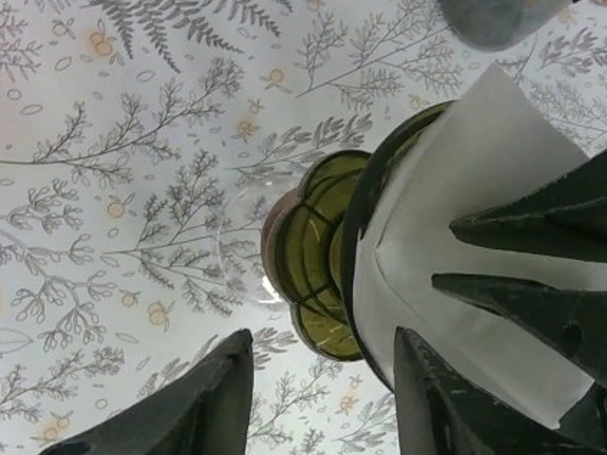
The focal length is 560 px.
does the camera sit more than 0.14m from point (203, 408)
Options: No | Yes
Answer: No
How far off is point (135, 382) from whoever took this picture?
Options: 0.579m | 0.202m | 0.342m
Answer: 0.342m
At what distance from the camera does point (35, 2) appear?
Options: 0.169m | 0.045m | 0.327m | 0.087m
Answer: 0.327m
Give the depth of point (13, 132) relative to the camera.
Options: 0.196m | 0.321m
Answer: 0.321m
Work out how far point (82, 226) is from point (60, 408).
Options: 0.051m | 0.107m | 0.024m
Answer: 0.107m
